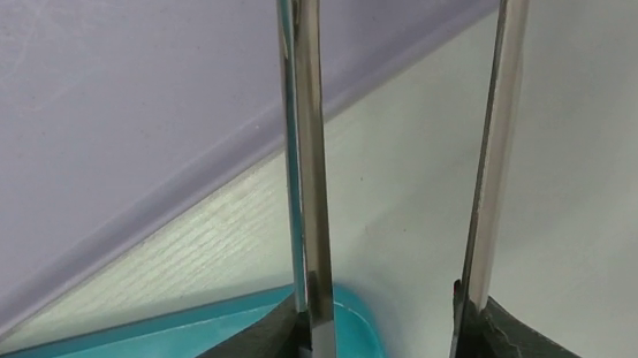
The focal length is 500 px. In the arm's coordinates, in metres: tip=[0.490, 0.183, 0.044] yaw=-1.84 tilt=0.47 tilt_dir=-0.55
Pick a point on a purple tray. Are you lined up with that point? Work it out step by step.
Purple tray: at (96, 71)
Where the gripper would land: (377, 244)
Offset right in the picture ≈ -0.079 m
Offset up in the picture ≈ 0.060 m
Picture right, in the arm's axes = (cos(yaw), sin(yaw)) = (cos(-1.84), sin(-1.84)) = (-0.266, -0.964)
Picture up, in the arm's axes = (-sin(yaw), cos(yaw)) = (0.964, -0.266)
Move = offset right × picture right + offset up × picture up = -0.079 × (-0.266, -0.964) + 0.060 × (0.964, -0.266) = (0.079, 0.060) m
Goal = tip + move = (0.490, 0.183) + (0.079, 0.060) = (0.569, 0.243) m
Length of the move = √(0.079² + 0.060²) = 0.099 m
Lined up (within 0.02 m)? 0.099 ≥ 0.02, so no
